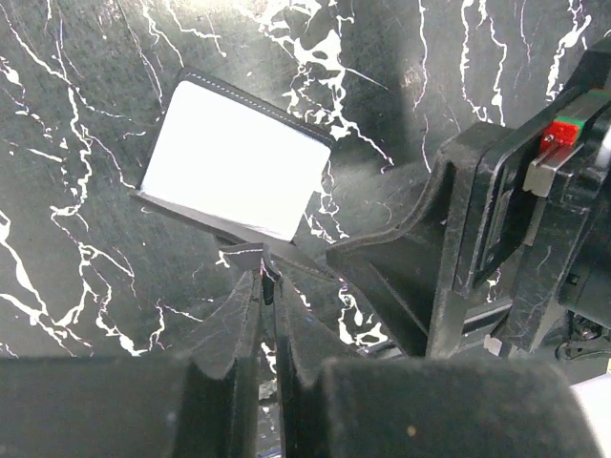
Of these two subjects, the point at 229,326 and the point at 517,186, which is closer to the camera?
the point at 229,326

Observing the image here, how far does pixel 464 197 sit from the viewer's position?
115 mm

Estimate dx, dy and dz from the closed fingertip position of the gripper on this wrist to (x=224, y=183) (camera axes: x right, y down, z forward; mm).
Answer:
(-37, -48, 112)

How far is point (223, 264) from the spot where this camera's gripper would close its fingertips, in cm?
15.0

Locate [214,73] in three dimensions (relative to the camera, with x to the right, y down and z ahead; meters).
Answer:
(-0.052, -0.089, 0.233)

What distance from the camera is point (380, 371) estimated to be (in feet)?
0.108

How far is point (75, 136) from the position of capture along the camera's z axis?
0.229 meters

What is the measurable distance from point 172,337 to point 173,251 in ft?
0.249

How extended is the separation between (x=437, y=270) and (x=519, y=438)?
12.9 centimetres

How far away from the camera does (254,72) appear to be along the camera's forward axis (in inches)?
9.38

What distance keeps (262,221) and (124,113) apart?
108mm

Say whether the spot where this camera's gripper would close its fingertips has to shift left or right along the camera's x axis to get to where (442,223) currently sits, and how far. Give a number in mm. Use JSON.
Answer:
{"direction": "right", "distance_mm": 59}

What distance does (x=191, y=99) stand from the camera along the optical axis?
23.6 cm

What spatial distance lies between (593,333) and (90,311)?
0.456 meters

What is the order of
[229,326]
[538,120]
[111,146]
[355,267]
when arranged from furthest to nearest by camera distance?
[111,146]
[355,267]
[538,120]
[229,326]

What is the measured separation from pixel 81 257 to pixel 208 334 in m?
0.216

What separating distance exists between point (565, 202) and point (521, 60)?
20.1cm

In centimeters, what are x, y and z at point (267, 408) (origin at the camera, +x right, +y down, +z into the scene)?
(-3.5, 16.4, 37.2)

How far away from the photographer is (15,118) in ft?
0.711

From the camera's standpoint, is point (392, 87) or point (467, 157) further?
point (392, 87)

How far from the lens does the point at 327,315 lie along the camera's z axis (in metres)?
0.336

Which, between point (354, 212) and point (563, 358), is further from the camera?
point (563, 358)

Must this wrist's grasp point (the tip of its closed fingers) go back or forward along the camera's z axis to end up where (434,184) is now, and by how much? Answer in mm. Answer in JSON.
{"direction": "back", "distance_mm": 24}

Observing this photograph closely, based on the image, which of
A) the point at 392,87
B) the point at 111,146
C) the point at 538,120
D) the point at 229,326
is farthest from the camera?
the point at 392,87

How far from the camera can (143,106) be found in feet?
0.758

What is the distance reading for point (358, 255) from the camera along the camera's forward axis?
0.624 feet

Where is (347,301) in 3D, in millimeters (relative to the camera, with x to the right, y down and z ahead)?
(33, 58, 334)
